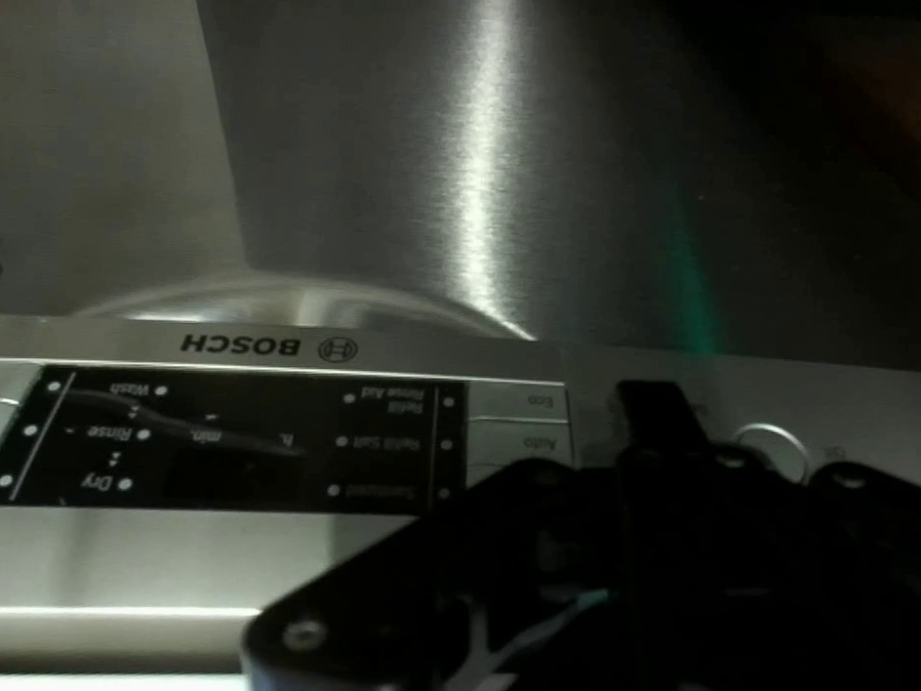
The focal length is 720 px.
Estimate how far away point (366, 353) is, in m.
0.218
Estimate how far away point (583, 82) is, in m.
0.488
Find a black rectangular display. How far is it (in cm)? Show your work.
Location: (131, 437)
Edge pixels: (8, 434), (465, 445)
Size in the image = √((465 − 8)² + (445 − 434)²) = 457 px
Actual size ≈ 11.9 cm
Distance = focal length × actual size / size in the image = 720 × 11.9 / 457 = 18.7 cm
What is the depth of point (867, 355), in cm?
27.7
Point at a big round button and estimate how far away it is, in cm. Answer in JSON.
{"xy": [777, 437], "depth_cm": 21.4}
